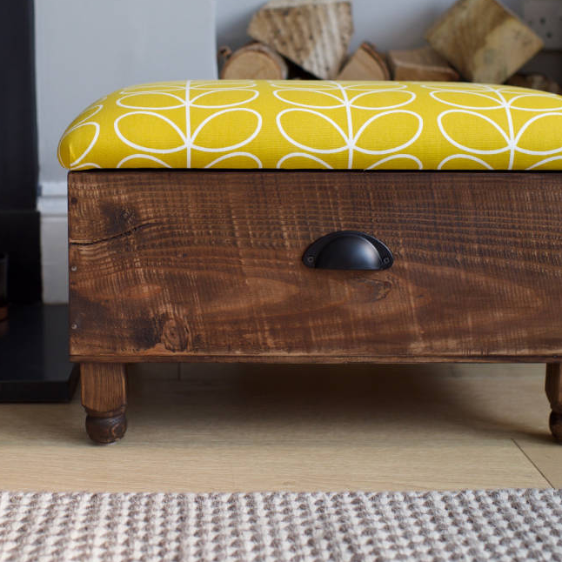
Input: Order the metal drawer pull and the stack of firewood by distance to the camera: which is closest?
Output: the metal drawer pull
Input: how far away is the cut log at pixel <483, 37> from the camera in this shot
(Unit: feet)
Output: approximately 6.2 feet
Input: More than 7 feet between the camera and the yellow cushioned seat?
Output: nope
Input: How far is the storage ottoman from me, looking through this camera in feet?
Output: approximately 4.3 feet
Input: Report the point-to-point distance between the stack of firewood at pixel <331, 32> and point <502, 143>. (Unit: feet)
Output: approximately 2.2 feet
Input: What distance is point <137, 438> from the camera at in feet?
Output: approximately 4.6 feet
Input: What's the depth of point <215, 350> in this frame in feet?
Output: approximately 4.4 feet
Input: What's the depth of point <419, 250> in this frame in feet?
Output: approximately 4.4 feet
